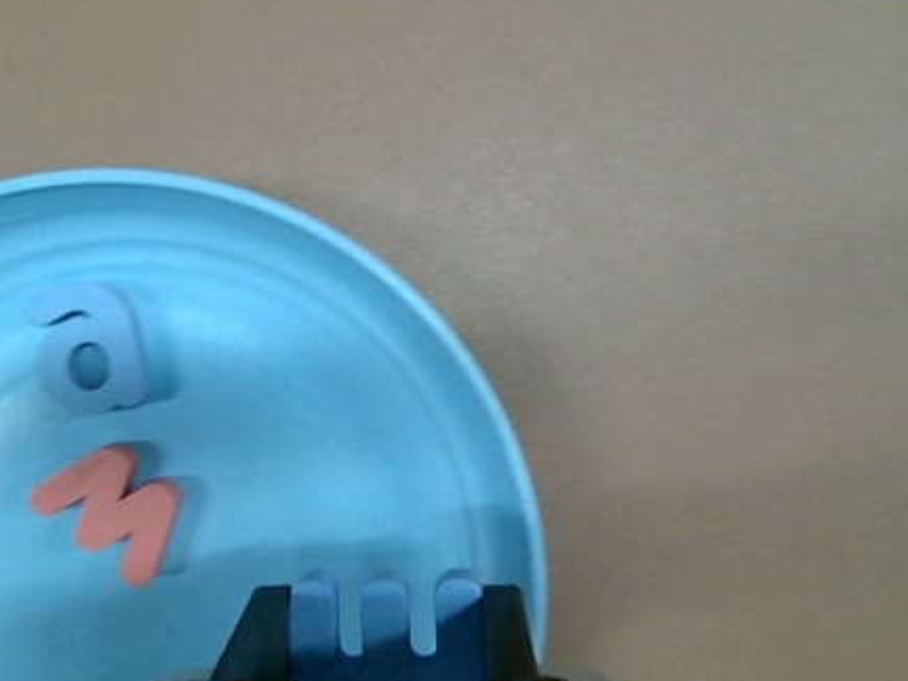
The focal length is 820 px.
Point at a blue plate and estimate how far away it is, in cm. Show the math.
Pixel: (274, 376)
Opposite edges: (26, 178), (154, 679)
Size in the image = √((154 − 26)² + (679 − 178)²) = 517 px
Actual size ≈ 12.4 cm
Distance from the camera = focal length × actual size / size in the image = 820 × 12.4 / 517 = 19.7 cm
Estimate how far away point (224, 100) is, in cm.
20.9
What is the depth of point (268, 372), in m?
0.204
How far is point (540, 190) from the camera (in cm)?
21.7
